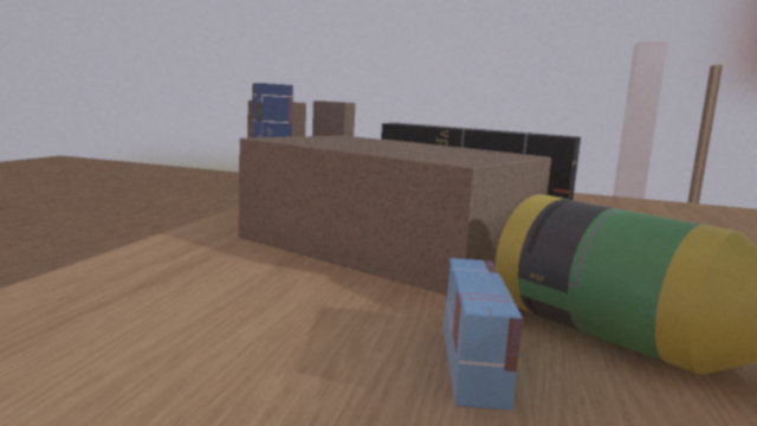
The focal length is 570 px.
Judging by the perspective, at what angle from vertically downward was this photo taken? Roughly 79 deg
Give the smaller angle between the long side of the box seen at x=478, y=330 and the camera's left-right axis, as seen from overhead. Roughly 87 deg
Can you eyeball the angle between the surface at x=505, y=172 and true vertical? Roughly 0 deg
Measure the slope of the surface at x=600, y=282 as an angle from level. Roughly 83 deg
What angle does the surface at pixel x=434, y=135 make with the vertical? Roughly 0 deg
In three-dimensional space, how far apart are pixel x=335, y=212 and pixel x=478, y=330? Roughly 0.200 m
